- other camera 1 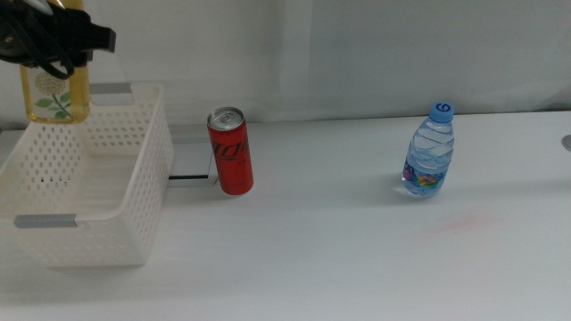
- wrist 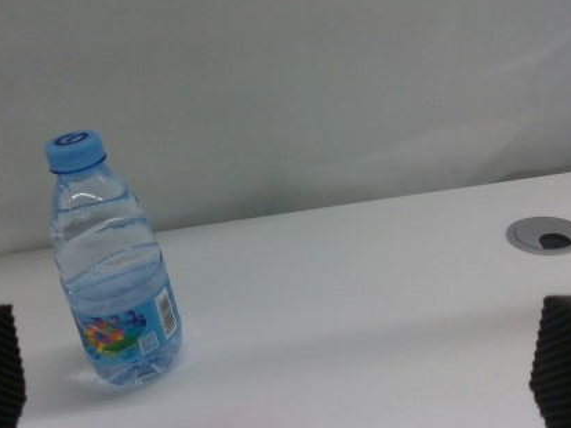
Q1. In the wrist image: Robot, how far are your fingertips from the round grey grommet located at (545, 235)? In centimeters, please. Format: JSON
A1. {"result_cm": 43.3}

